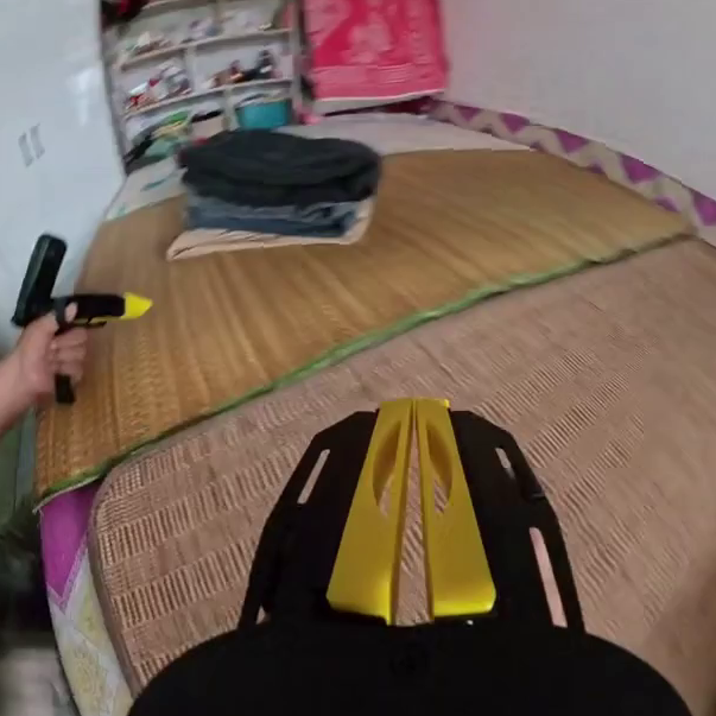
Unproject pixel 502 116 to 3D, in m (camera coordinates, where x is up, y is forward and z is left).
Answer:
(2.589, 2.854, -1.371)

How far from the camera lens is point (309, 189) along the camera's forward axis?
100.6 centimetres

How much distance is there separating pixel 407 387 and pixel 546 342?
40.4 cm

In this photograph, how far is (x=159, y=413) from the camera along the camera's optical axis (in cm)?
65.0

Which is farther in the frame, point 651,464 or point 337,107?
point 337,107

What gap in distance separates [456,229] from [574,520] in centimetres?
104.2

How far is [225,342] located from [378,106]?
3.88 metres

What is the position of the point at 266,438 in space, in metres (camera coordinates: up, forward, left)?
(-0.143, 0.604, 0.171)

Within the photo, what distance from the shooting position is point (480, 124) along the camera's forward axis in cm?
312.9

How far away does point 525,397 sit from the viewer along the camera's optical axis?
648 millimetres

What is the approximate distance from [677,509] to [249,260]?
51.04 inches

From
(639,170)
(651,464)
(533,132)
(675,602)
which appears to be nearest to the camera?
(675,602)

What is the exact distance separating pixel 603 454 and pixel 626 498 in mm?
103

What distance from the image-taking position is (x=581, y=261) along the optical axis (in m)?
1.07

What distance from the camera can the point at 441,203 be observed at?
1.37 metres

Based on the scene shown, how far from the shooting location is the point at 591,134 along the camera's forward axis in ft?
6.97

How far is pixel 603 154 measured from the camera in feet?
6.92

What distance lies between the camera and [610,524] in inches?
17.13

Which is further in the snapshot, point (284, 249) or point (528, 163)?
point (528, 163)

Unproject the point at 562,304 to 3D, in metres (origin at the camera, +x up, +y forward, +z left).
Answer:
(0.175, 0.880, -0.597)

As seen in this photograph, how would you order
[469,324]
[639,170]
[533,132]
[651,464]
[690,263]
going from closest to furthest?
[651,464]
[469,324]
[690,263]
[639,170]
[533,132]

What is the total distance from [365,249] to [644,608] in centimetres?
114.0

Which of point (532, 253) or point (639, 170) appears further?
point (639, 170)
